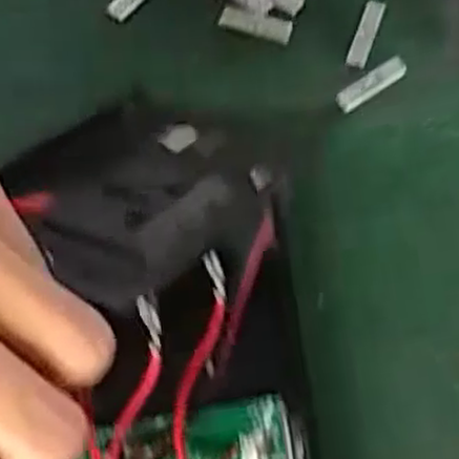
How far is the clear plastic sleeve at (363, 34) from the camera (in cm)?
30.4
